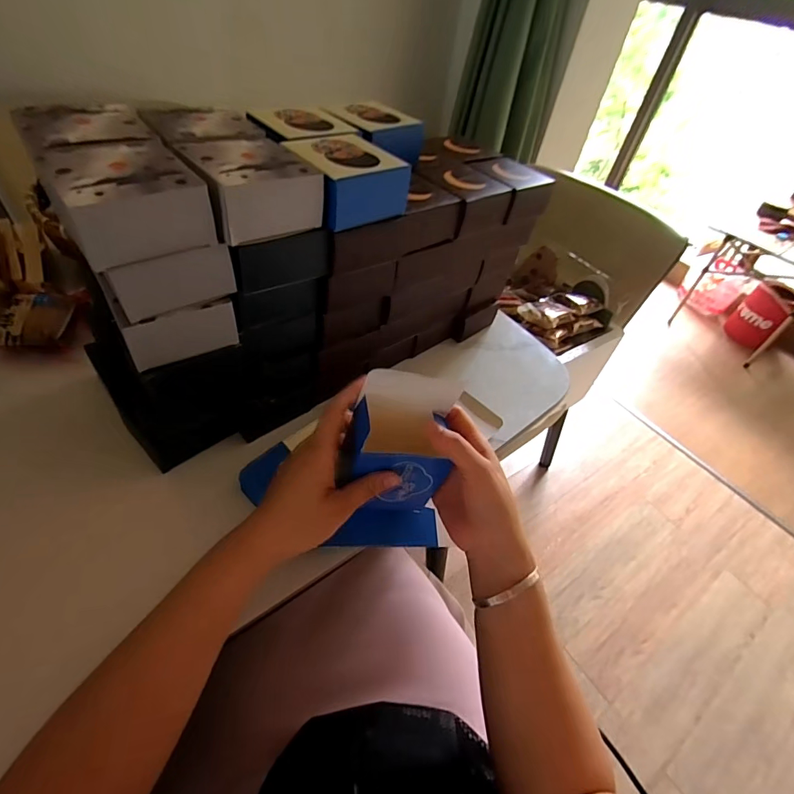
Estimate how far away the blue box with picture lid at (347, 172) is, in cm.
40.3
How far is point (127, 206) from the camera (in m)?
0.28
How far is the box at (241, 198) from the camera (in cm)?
35.9
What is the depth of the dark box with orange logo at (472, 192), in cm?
53.1
